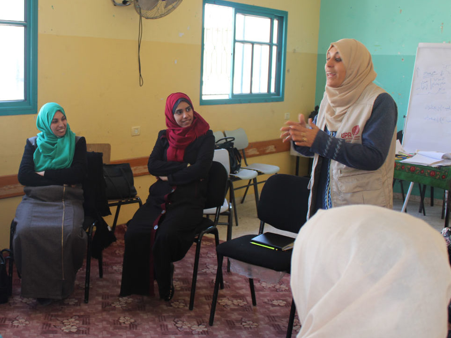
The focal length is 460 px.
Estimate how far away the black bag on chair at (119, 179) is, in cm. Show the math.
Edge pixels: (119, 163), (119, 199)
Real size ~ 27.0 cm
Size in the image = 199 - 163 = 36 px
Depth = focal length * real size / size in the image = 460 * 27.0 / 36 = 345.0 cm
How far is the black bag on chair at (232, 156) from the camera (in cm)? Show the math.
Edge pixels: (222, 137), (236, 173)
Real size ~ 39.2 cm
Size in the image = sqrt((236 - 222)**2 + (173 - 137)**2) = 39 px
Depth = focal length * real size / size in the image = 460 * 39.2 / 39 = 462.4 cm
